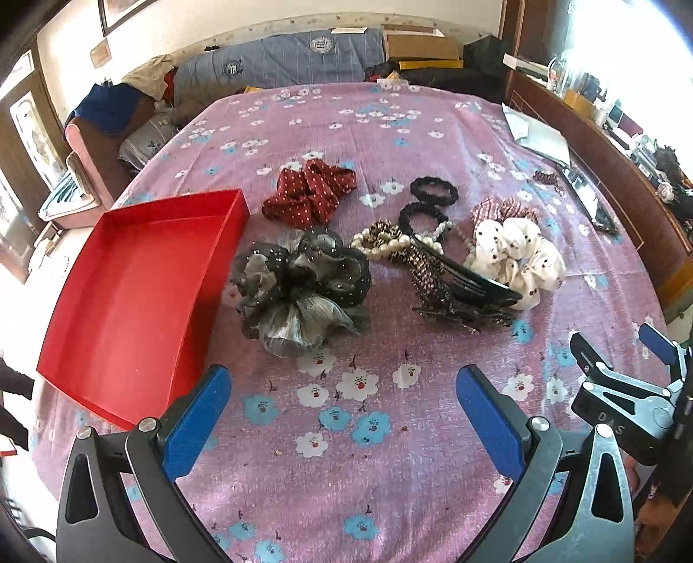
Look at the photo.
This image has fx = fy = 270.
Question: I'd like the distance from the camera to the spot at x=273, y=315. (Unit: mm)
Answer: 167 millimetres

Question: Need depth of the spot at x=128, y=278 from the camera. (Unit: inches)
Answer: 8.8 inches

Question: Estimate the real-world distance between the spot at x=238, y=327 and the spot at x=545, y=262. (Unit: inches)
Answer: 10.3 inches

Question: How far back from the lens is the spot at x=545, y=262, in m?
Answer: 0.178 metres

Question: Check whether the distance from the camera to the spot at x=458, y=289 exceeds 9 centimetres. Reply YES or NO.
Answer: YES

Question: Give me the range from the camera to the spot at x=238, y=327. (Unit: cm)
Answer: 20.0 centimetres

